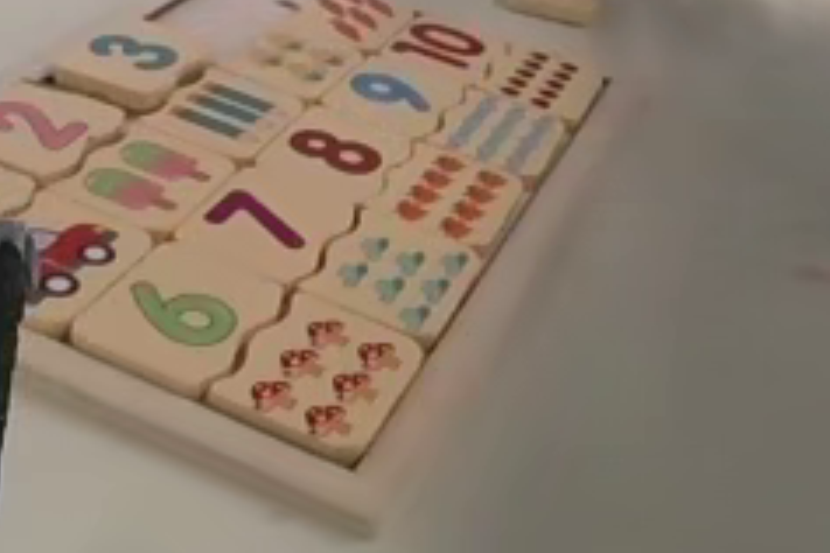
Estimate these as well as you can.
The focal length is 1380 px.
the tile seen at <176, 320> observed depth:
246 mm
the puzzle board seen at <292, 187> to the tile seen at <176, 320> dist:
54 mm
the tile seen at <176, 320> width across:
27 mm
